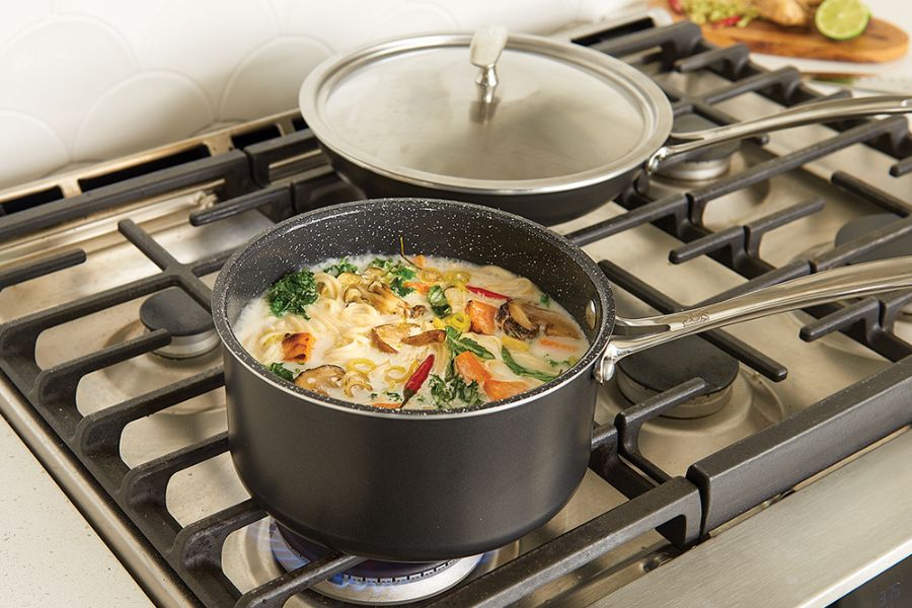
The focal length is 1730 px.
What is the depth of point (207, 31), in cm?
116.4
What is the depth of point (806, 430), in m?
0.88
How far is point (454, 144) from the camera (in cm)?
104.9
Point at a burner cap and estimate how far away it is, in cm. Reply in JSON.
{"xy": [677, 372], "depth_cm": 96.2}
